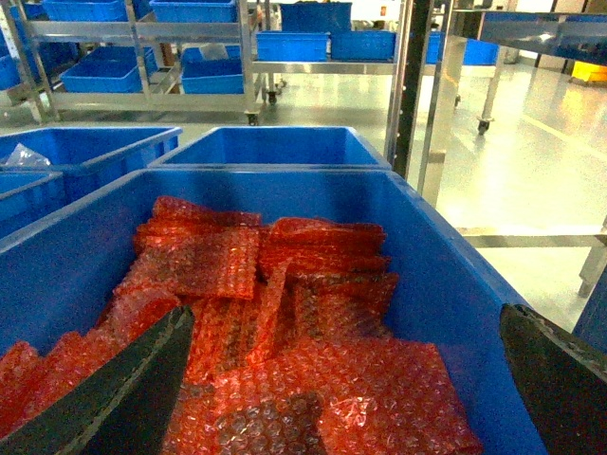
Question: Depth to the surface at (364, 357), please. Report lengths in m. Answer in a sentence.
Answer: Looking through the camera, the surface at (364, 357) is about 0.253 m away.

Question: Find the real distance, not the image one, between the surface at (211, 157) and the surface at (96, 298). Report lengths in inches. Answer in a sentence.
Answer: Going straight from the surface at (211, 157) to the surface at (96, 298) covers 19.9 in.

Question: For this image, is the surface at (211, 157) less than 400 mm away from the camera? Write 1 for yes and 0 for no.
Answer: 0

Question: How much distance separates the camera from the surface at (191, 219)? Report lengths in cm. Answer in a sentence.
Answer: The surface at (191, 219) is at a depth of 47.0 cm.

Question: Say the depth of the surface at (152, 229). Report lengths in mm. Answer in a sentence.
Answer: The depth of the surface at (152, 229) is 450 mm.

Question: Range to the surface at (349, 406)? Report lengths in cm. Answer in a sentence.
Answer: The distance between the lens and the surface at (349, 406) is 22.1 cm.

